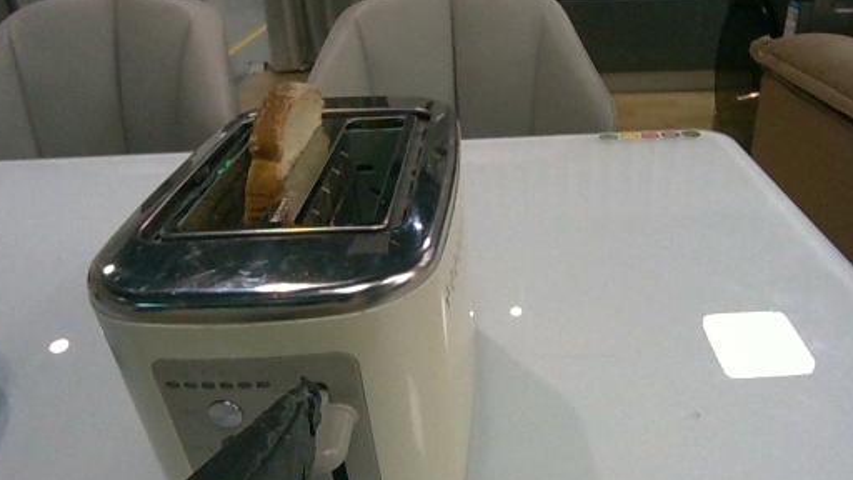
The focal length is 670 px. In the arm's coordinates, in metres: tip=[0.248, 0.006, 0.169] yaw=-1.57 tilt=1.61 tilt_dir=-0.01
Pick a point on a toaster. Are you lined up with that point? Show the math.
Toaster: pixel (220, 312)
Where the gripper would land if lowered straight down: below the image
Gap right in the image ≈ -0.121 m
Gap up in the image ≈ 0.134 m
Image right, in the arm's axes = (cos(yaw), sin(yaw)) = (cos(-1.57), sin(-1.57)) = (0.001, -1.000)
Image up, in the arm's axes = (-sin(yaw), cos(yaw)) = (1.000, 0.001)
Move = gap right * image right + gap up * image up = -0.121 * (0.001, -1.000) + 0.134 * (1.000, 0.001) = (0.134, 0.121) m
Target = tip + move = (0.248, 0.006) + (0.134, 0.121) = (0.382, 0.127) m
Distance to move = sqrt(0.134^2 + 0.121^2) = 0.181 m
Lined up (within 0.02 m)? 0.181 >= 0.02, so no
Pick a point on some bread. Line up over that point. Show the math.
Bread: pixel (287, 140)
Where the gripper would land if lowered straight down: below the image
Gap right in the image ≈ -0.124 m
Gap up in the image ≈ 0.247 m
Image right, in the arm's axes = (cos(yaw), sin(yaw)) = (cos(-1.57), sin(-1.57)) = (0.001, -1.000)
Image up, in the arm's axes = (-sin(yaw), cos(yaw)) = (1.000, 0.001)
Move = gap right * image right + gap up * image up = -0.124 * (0.001, -1.000) + 0.247 * (1.000, 0.001) = (0.247, 0.124) m
Target = tip + move = (0.248, 0.006) + (0.247, 0.124) = (0.495, 0.130) m
Distance to move = sqrt(0.247^2 + 0.124^2) = 0.276 m
Lined up before moving (within 0.02 m)? 0.276 >= 0.02, so no
